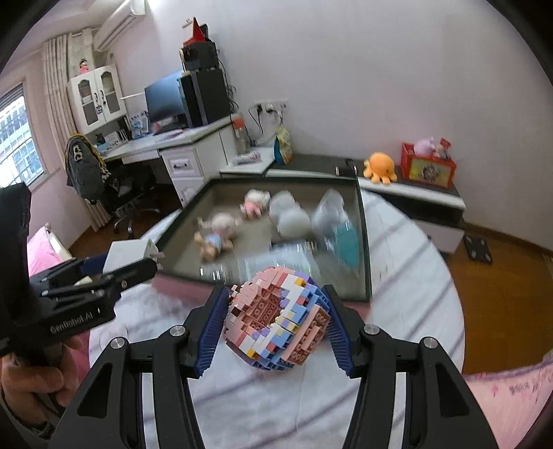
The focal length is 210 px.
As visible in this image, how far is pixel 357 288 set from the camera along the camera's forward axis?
228 millimetres

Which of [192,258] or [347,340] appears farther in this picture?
[192,258]

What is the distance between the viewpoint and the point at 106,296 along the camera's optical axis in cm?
10.2

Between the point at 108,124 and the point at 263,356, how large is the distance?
270.2cm

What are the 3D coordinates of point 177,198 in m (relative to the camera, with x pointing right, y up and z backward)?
(-0.970, 0.396, -2.011)

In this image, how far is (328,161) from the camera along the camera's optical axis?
4.074 feet

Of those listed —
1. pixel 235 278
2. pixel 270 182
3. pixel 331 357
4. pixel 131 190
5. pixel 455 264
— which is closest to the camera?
pixel 331 357

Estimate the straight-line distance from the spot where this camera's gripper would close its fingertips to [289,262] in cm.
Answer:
11.6

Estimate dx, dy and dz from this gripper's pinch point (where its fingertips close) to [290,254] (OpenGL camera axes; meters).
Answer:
(0.021, 0.016, -0.123)

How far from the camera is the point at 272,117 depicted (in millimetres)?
1274

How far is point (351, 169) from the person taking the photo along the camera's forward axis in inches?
41.91

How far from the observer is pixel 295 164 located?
1.25m

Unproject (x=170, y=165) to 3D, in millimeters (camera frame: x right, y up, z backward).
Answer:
(-634, 442, -1173)

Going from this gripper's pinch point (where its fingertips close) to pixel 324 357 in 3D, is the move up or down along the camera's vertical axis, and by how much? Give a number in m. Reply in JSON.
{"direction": "down", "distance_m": 0.086}

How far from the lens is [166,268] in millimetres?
292

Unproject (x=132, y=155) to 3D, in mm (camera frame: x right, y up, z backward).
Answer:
(-1024, 595, -1236)

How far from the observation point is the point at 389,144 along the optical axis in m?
1.10

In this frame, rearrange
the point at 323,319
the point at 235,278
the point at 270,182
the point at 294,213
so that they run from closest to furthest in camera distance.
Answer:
the point at 323,319
the point at 235,278
the point at 294,213
the point at 270,182

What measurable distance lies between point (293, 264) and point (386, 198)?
0.96 m

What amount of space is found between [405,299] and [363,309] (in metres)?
0.08

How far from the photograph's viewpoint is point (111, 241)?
1643mm

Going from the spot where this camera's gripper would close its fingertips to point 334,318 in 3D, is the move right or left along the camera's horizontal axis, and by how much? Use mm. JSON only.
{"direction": "right", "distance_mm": 26}

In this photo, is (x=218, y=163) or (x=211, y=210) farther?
(x=218, y=163)

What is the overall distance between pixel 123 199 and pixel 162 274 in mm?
1726

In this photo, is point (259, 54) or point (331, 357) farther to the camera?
point (259, 54)

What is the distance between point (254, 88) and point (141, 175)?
3.955ft

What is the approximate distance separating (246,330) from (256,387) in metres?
0.13
